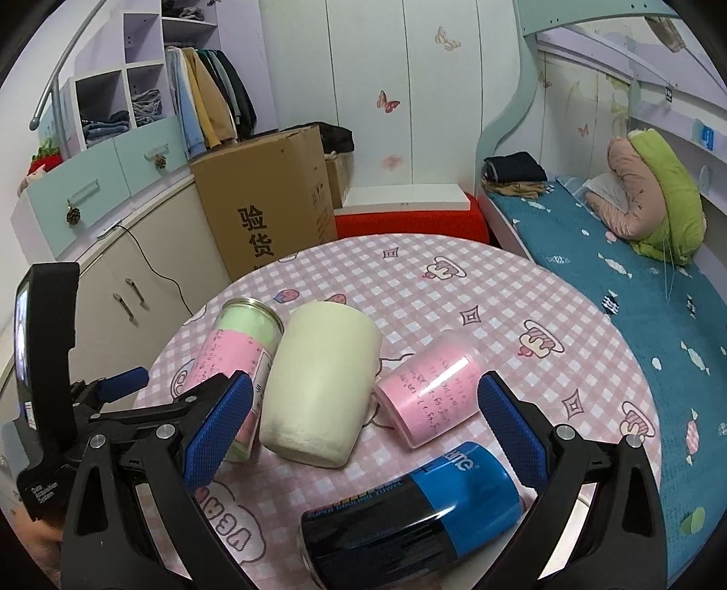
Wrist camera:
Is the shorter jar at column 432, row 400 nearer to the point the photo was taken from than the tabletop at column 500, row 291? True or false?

True.

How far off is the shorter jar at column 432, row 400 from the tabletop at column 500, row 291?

19.9 centimeters.

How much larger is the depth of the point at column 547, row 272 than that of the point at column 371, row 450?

13.0 centimeters.

